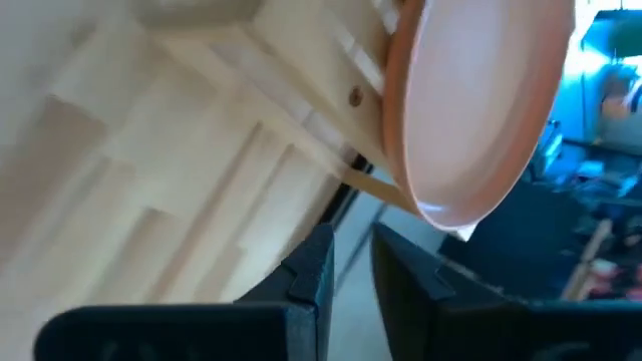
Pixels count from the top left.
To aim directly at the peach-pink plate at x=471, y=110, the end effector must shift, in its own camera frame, up.
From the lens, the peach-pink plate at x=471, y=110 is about 216 mm away.
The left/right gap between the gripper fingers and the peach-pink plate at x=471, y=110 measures 86 mm to the right.
